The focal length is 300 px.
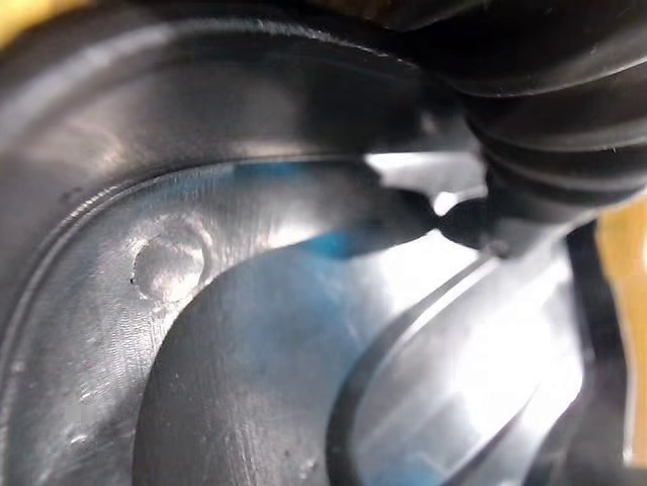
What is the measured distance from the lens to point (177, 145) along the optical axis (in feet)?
0.225

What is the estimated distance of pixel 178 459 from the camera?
71 mm

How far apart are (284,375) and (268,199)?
0.050 meters

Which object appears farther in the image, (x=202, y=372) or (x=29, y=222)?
(x=202, y=372)

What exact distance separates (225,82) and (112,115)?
22 millimetres

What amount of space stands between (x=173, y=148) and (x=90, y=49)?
0.022m

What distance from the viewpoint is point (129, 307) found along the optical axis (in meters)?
0.070

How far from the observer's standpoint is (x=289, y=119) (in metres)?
0.073

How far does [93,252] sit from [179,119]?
0.034m

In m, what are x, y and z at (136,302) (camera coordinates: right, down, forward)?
(-0.046, 0.012, 0.071)

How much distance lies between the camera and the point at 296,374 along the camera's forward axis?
8.9cm

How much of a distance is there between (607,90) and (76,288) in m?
0.103

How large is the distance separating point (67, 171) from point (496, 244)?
10.8 centimetres

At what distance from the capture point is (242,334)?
0.270 ft

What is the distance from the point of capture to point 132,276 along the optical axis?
0.231 feet

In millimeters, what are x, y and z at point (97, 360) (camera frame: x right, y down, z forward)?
(-52, 24, 67)

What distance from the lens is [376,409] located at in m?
0.104

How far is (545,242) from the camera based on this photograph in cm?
8.2

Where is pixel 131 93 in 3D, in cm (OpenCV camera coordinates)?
(-3.8, -2.9, 5.7)
